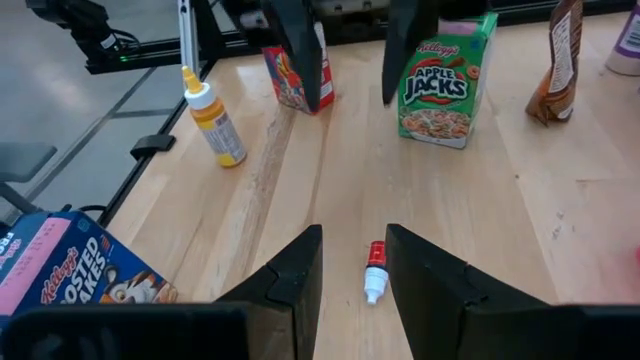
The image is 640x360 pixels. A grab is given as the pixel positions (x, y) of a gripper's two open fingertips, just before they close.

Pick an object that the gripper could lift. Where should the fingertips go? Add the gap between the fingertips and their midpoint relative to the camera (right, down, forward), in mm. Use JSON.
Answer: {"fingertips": [[351, 276], [398, 274]], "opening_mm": 37, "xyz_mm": [42, 73, 257]}

